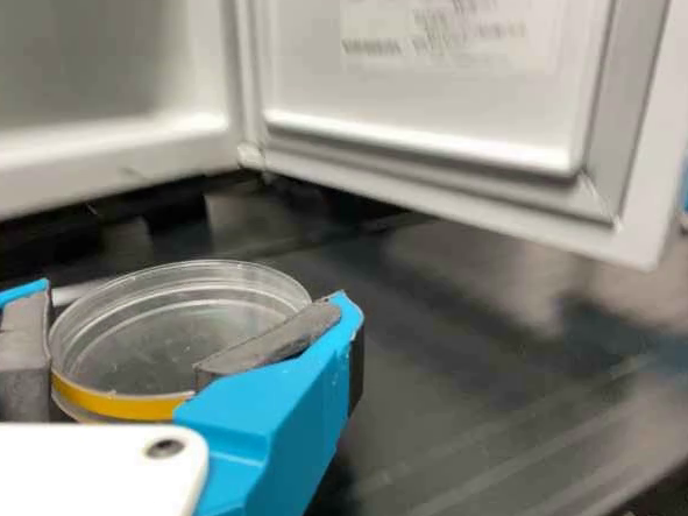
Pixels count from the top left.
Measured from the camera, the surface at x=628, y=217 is 24 centimetres away.
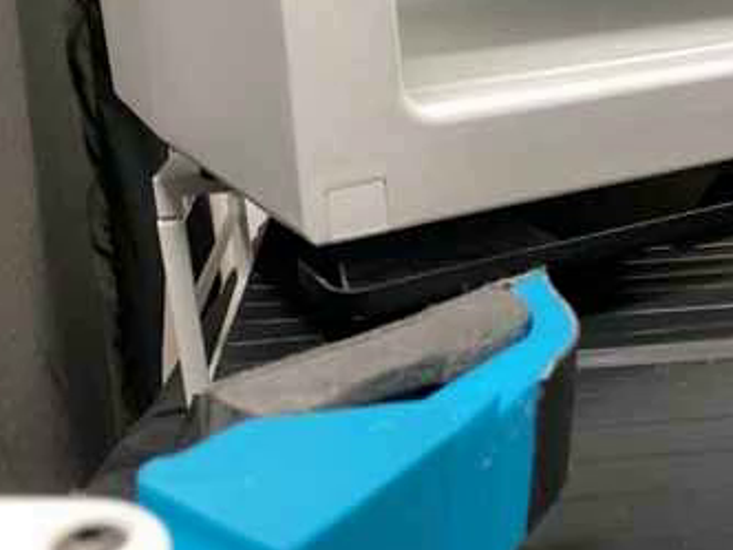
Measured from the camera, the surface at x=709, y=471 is 24 centimetres away.
